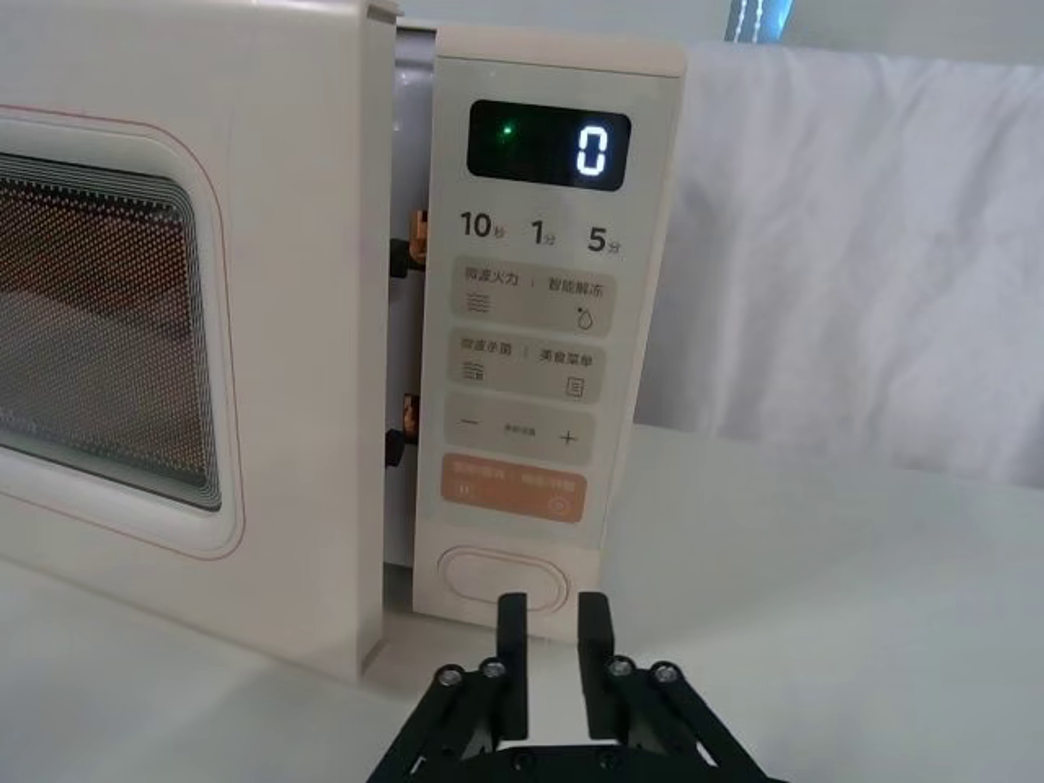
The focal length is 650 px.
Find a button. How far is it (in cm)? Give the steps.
Pixel: (480, 575)
Endpoints: (440, 567), (568, 590)
Span in the image = √((568 − 440)² + (590 − 567)²) = 130 px
Real span ≈ 5.7 cm
Depth = focal length × real span ÷ span in the image = 650 × 5.7 ÷ 130 = 28.5 cm
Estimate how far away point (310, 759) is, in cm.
24.0
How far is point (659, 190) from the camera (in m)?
0.21
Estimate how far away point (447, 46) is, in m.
0.21
